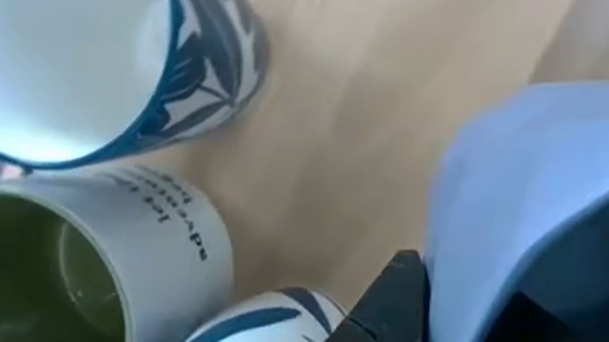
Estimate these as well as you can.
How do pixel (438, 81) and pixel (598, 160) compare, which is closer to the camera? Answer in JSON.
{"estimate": "pixel (598, 160)"}
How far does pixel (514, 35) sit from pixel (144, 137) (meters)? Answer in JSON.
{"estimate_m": 0.159}
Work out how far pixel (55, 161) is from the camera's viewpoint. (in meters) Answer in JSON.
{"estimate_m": 0.166}
